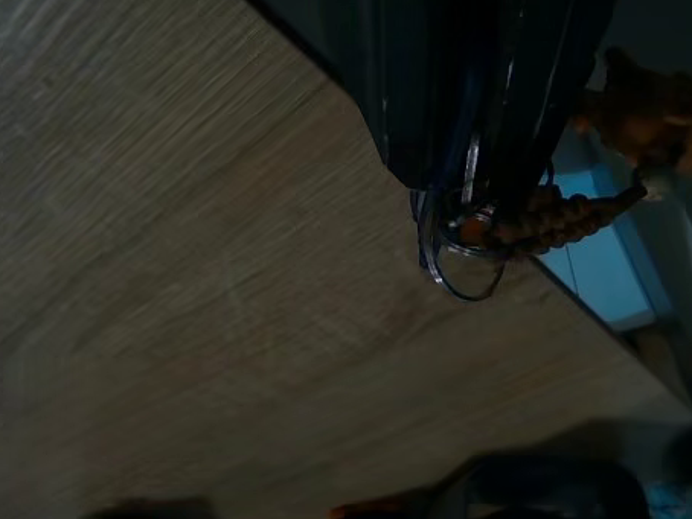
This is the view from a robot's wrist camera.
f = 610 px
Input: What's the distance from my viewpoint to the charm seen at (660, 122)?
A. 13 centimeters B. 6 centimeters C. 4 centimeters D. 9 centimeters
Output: D
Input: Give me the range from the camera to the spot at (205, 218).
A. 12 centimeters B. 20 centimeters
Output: B
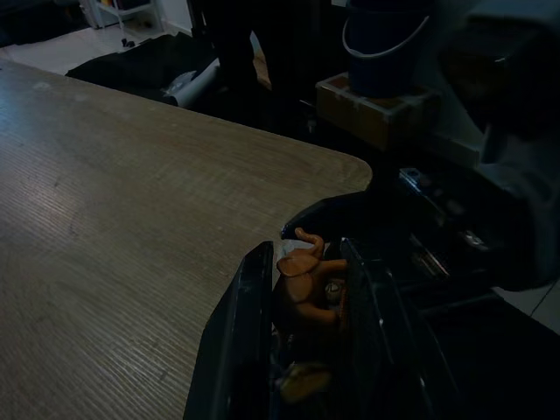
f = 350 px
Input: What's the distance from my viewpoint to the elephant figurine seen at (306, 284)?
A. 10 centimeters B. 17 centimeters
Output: A
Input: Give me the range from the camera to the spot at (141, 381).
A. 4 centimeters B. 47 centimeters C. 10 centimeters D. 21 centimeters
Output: D
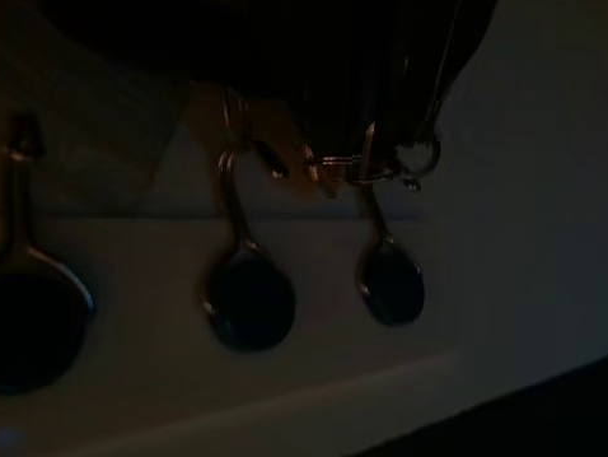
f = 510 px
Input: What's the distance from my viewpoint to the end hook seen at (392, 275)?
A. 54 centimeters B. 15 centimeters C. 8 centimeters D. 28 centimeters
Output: B
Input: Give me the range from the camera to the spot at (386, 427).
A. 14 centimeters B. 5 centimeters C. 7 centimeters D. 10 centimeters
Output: A
